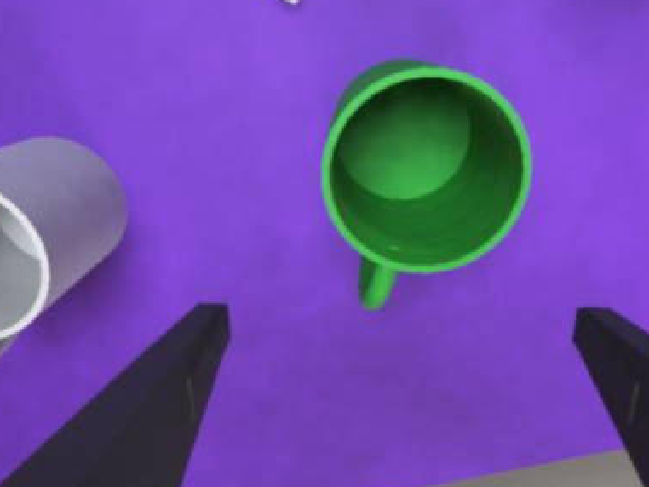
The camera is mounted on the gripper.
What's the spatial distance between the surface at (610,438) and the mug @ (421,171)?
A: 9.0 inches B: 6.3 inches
A
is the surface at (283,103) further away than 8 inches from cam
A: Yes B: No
A
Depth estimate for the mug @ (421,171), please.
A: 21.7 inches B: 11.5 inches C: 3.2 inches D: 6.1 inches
B
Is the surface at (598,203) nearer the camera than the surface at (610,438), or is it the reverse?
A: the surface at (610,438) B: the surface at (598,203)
B
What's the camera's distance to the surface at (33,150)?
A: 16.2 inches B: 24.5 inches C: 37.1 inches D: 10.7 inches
D
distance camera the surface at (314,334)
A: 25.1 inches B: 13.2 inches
B
